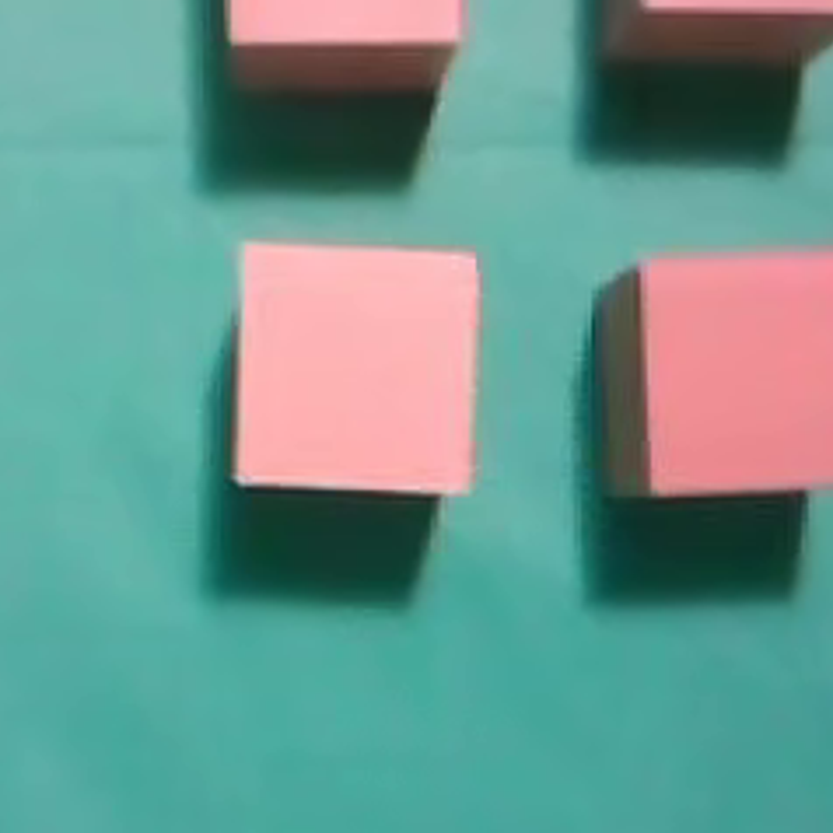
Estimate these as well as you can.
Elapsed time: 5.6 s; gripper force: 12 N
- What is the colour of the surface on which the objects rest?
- The surface is a teal green.
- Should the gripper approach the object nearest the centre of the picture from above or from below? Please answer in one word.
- Above
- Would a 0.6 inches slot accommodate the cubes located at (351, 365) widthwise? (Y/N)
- N
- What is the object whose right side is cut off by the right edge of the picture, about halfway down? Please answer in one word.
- Block
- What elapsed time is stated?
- 5.6 s
